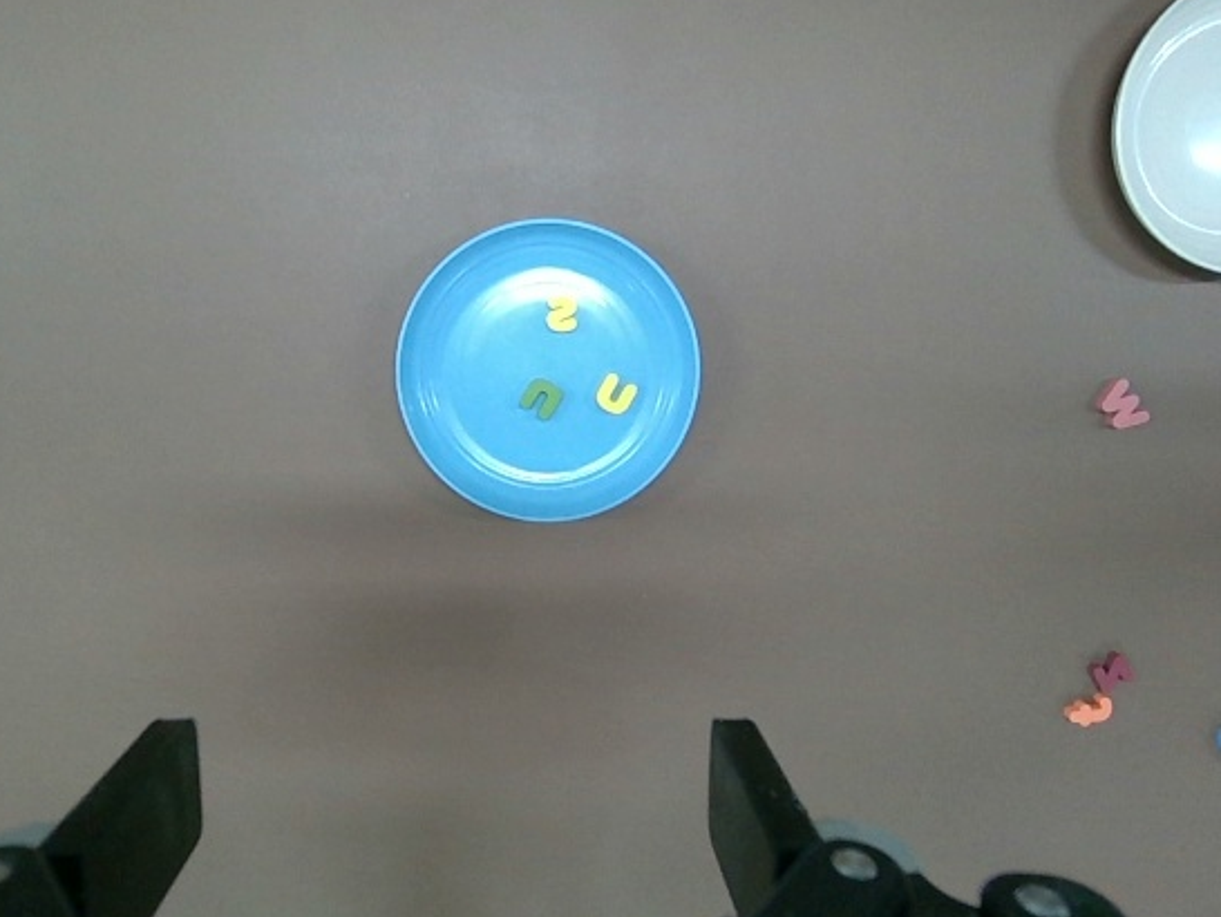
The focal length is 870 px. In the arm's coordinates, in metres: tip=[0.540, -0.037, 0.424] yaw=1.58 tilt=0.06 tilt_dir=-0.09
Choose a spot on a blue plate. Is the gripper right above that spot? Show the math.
Blue plate: pixel (546, 354)
Going straight down, the gripper lands at: (501, 408)
Gap right in the picture: about 0.031 m
Gap up in the picture: about 0.035 m
Picture right, in the arm's axes = (cos(yaw), sin(yaw)) = (cos(1.58), sin(1.58)) = (-0.009, 1.000)
Picture up, in the arm's axes = (-sin(yaw), cos(yaw)) = (-1.000, -0.009)
Move = gap right * picture right + gap up * picture up = 0.031 * (-0.009, 1.000) + 0.035 * (-1.000, -0.009) = (-0.035, 0.031) m
New position = tip + move = (0.540, -0.037) + (-0.035, 0.031) = (0.505, -0.006) m
Distance to move = sqrt((-0.035)^2 + 0.031^2) = 0.047 m
Lined up (within 0.02 m)? 0.047 >= 0.02, so no
